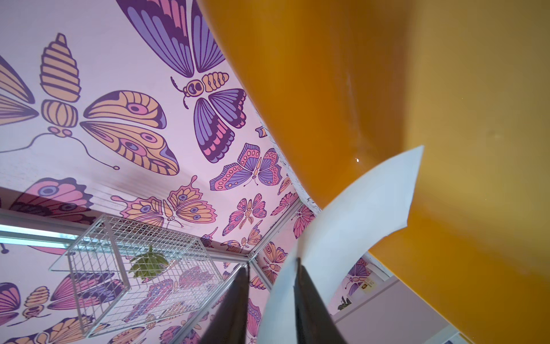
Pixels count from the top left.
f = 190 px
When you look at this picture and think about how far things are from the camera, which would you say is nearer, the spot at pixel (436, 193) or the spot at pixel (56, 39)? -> Comparing the spot at pixel (436, 193) and the spot at pixel (56, 39), the smaller distance from the camera belongs to the spot at pixel (436, 193).
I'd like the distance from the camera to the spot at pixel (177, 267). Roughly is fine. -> The z-distance from the camera to the spot at pixel (177, 267) is 65 cm.
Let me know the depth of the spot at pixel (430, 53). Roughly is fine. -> The spot at pixel (430, 53) has a depth from the camera of 10 cm.
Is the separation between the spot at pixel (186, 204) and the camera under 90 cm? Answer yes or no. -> Yes
